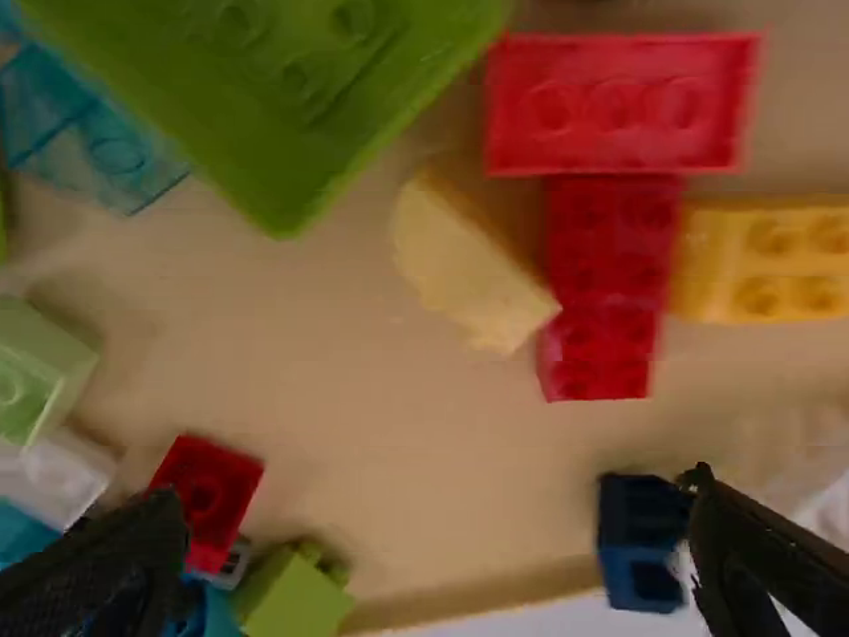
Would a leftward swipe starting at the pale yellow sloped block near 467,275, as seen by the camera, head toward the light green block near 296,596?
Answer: Yes.
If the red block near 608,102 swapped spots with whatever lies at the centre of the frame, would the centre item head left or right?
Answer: Right.
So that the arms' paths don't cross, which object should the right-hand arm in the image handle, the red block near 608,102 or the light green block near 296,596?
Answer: The red block.
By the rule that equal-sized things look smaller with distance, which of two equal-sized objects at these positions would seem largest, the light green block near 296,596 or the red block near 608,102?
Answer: The red block.
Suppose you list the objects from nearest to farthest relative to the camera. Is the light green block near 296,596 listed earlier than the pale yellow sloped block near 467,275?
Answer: No.
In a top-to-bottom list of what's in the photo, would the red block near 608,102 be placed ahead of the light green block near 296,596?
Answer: Yes.
